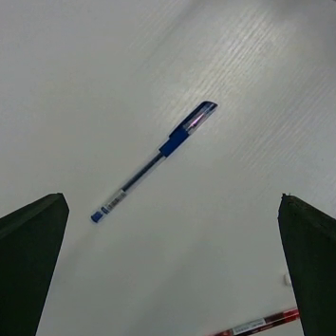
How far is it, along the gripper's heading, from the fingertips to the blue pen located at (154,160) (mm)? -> 129
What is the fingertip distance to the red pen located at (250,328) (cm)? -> 23.1
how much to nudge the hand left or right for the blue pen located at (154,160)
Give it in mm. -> left: 20
